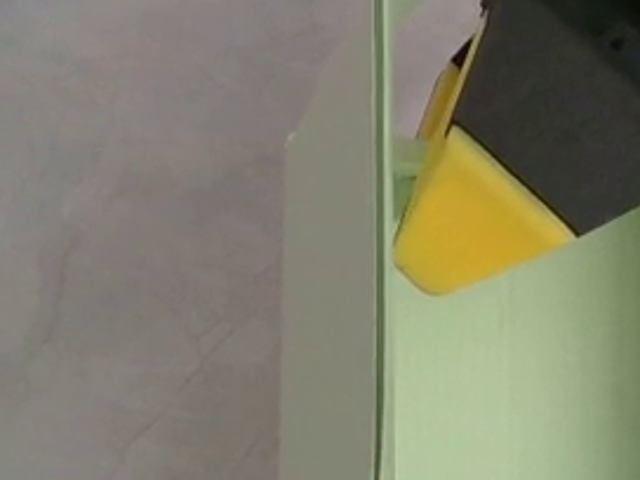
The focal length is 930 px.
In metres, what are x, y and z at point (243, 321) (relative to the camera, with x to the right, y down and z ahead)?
(-0.027, 0.029, 0.332)

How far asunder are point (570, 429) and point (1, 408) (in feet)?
0.581

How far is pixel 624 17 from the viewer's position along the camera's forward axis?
19.7 centimetres

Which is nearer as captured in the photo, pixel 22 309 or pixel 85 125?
pixel 22 309

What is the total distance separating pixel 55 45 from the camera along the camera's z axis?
0.360 m

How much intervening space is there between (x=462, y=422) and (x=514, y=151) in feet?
0.247

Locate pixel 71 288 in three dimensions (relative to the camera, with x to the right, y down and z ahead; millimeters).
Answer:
(-84, 16, 322)

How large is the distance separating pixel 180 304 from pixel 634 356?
0.517 ft

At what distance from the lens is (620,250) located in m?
0.247

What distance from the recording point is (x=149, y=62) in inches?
14.45

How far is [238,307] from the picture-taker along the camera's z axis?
33.4 centimetres

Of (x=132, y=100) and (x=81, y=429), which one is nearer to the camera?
(x=81, y=429)

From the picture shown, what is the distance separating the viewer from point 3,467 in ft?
0.962

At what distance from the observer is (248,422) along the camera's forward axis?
317 millimetres

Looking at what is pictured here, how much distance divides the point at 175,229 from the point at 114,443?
8.0 centimetres

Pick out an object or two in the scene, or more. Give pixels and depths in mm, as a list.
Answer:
- paper box (561, 389): 239 mm

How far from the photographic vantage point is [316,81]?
1.262 ft
